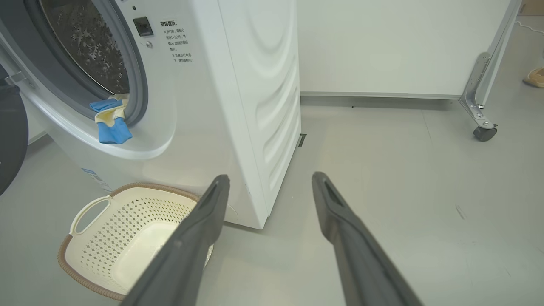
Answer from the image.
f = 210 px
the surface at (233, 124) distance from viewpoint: 32.5cm
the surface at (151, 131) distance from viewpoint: 41.4cm
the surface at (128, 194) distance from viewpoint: 53.4cm
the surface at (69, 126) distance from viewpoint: 49.0cm
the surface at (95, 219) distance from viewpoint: 48.2cm
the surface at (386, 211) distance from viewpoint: 54.8cm
